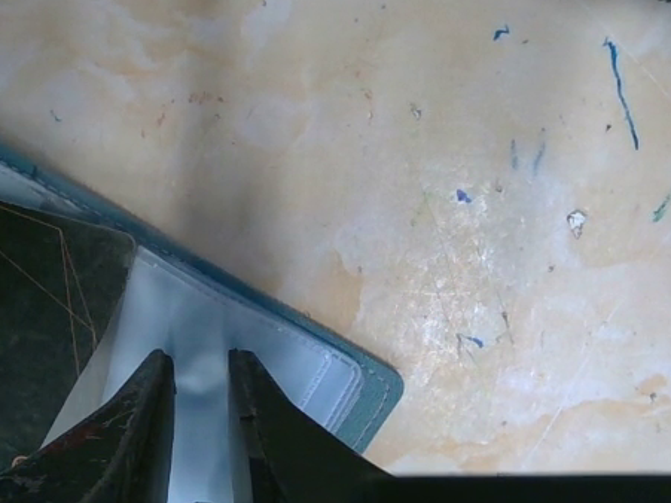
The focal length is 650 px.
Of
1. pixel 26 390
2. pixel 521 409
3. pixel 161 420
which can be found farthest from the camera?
pixel 521 409

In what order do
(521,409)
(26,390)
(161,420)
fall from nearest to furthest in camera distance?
(161,420) < (26,390) < (521,409)

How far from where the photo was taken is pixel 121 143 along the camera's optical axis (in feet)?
0.47

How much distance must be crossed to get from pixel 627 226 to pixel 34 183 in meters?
0.13

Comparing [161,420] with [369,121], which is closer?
[161,420]

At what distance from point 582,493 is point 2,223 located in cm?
13.2

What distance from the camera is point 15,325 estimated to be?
137 mm

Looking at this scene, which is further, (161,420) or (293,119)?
(293,119)

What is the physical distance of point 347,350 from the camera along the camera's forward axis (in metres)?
0.15

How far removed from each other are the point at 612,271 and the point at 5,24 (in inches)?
5.88

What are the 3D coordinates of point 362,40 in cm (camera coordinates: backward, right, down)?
(-14.5, 0.5, -4.6)

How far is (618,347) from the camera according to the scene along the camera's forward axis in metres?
0.16

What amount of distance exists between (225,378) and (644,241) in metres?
0.10

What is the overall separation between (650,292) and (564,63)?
0.06 meters

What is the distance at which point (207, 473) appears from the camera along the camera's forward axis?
0.508 feet

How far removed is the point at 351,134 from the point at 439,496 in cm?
12.0

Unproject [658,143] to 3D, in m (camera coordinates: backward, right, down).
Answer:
(-0.154, 0.069, -0.023)

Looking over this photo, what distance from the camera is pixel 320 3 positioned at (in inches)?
5.62

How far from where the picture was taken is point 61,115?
14.1cm

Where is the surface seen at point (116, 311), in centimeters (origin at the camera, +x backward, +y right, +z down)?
(-14.2, -5.0, 1.4)

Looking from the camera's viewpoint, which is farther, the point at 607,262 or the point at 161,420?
the point at 607,262

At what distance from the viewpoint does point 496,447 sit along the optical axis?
0.538ft

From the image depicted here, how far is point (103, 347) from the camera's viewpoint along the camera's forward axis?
0.14 metres
